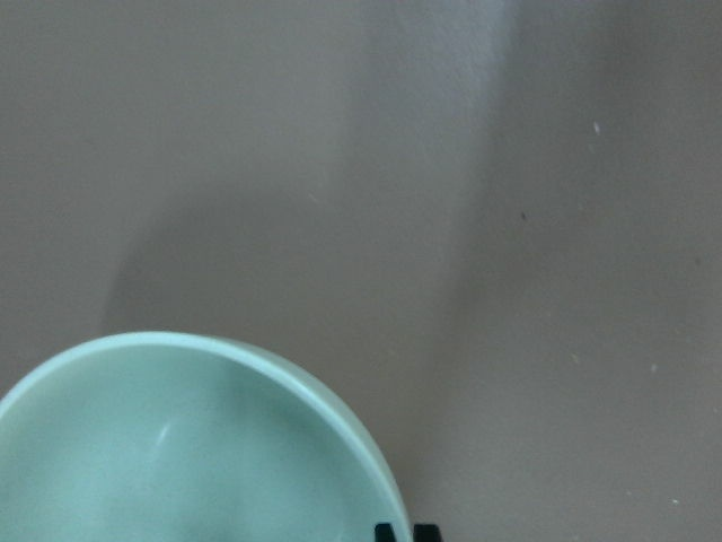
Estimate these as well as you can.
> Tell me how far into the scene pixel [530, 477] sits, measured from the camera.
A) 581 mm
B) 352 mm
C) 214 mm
C) 214 mm
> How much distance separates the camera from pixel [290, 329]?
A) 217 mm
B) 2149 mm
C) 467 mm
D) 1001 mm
A) 217 mm
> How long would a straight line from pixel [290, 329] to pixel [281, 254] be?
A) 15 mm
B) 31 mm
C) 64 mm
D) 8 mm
B) 31 mm
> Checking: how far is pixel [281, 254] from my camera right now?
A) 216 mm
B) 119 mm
A) 216 mm
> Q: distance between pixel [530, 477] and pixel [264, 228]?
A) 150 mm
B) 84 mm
A) 150 mm
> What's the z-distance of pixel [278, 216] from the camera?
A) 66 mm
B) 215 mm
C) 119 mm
B) 215 mm
